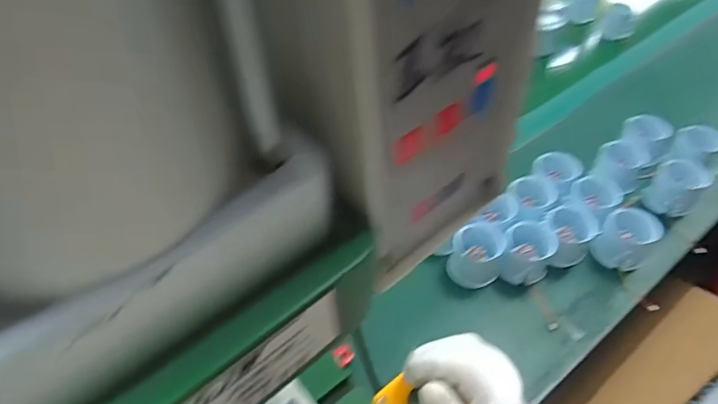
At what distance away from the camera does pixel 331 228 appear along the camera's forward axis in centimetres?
16.1

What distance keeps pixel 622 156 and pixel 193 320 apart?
0.64 meters

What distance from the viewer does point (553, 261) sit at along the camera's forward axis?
0.56 m

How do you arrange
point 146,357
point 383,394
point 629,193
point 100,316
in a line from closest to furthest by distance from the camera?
1. point 100,316
2. point 146,357
3. point 383,394
4. point 629,193

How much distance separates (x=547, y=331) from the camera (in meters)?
0.52

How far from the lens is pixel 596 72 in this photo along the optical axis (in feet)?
3.27

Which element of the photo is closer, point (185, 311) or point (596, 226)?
point (185, 311)

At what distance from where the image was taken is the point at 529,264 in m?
0.55

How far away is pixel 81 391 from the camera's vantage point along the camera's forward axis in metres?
0.12

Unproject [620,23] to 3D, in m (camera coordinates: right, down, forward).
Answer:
(0.521, -0.355, 0.949)

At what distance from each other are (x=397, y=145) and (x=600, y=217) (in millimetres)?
484

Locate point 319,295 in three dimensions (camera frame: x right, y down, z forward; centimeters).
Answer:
(-1.3, 2.9, 15.0)

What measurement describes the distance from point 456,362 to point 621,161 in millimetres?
421

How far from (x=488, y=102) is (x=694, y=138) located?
24.76 inches

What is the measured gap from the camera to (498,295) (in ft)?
1.82

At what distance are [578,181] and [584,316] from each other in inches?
6.91

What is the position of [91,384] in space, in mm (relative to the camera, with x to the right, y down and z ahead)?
(-70, 48, 125)

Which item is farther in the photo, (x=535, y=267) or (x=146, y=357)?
(x=535, y=267)

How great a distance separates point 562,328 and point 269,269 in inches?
17.69

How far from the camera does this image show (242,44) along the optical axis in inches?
4.38

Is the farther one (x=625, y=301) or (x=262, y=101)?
(x=625, y=301)

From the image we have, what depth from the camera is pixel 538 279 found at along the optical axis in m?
0.55

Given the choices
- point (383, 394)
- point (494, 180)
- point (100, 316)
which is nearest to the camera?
point (100, 316)
